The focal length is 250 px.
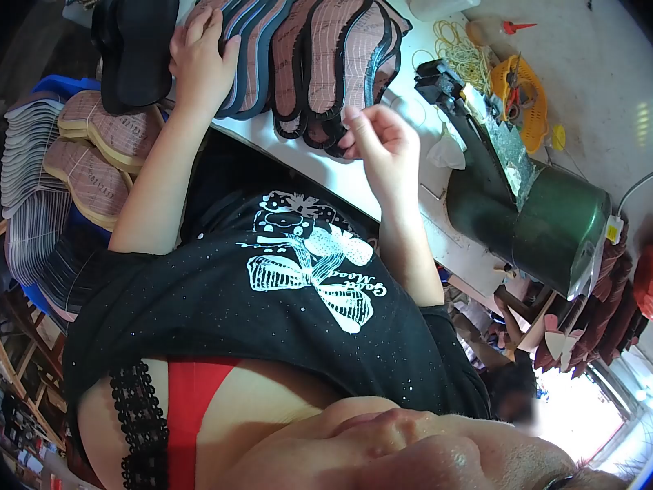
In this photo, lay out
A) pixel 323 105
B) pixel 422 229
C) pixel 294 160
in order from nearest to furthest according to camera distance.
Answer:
pixel 323 105
pixel 422 229
pixel 294 160

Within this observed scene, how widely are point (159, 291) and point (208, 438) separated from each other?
0.388 ft

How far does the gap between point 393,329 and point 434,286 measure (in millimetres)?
164

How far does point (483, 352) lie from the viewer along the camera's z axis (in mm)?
1254

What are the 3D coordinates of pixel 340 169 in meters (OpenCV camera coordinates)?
(0.023, -0.122, 0.391)

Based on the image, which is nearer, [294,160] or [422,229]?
[422,229]

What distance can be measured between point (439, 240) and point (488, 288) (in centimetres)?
34.7

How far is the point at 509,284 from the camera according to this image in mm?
1073

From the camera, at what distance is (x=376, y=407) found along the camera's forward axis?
9.4cm

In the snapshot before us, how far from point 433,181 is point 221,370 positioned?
468 mm

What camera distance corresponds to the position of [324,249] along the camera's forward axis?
294mm

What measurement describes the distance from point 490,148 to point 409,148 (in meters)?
0.135

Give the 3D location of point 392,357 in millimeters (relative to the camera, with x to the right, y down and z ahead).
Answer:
(59, 98, 199)

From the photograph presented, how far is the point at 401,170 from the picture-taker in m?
0.232

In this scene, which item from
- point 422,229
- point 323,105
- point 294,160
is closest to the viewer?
point 323,105

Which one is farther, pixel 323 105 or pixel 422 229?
pixel 422 229

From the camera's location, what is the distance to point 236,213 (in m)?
0.312

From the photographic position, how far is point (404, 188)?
244 mm

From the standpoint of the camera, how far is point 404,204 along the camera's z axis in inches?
9.99

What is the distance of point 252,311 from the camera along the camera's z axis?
17.6 cm

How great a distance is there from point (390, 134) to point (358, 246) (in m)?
0.133

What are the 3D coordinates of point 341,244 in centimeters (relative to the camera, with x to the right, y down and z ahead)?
(1.8, -0.1, 29.3)
